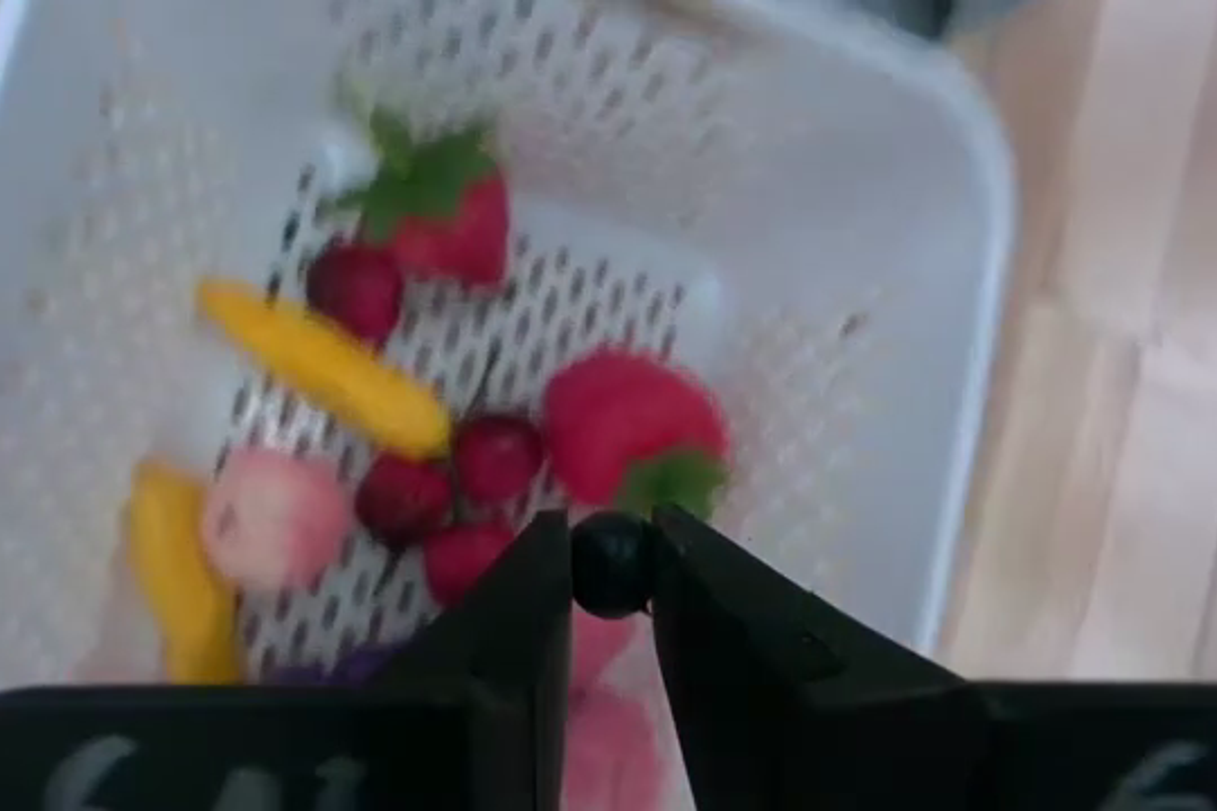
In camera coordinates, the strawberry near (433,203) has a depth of 16.4 cm.
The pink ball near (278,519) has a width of 3.1 cm.
